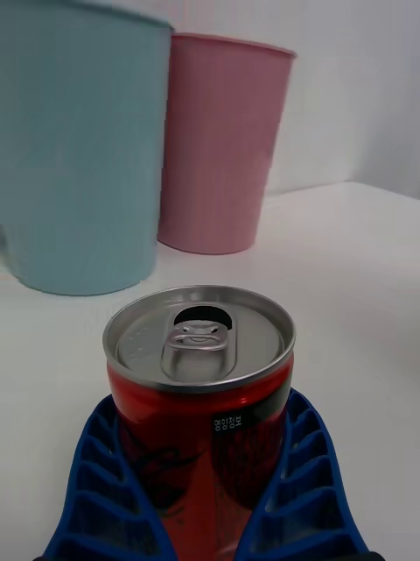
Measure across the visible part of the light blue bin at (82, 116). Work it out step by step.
Real size ≈ 21.7 cm
Edge pixels: (85, 5), (85, 294)
Size in pixels = 294 − 5 = 289 px
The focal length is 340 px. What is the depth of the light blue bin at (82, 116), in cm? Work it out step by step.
Depth = focal length × real size ÷ size in pixels = 340 × 21.7 ÷ 289 = 25.5 cm
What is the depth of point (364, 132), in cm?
79.4
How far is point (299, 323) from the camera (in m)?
0.32
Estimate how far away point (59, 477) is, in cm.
17.9
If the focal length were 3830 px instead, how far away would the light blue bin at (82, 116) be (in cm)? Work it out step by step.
Depth = focal length × real size ÷ size in pixels = 3830 × 21.7 ÷ 289 = 287.6 cm
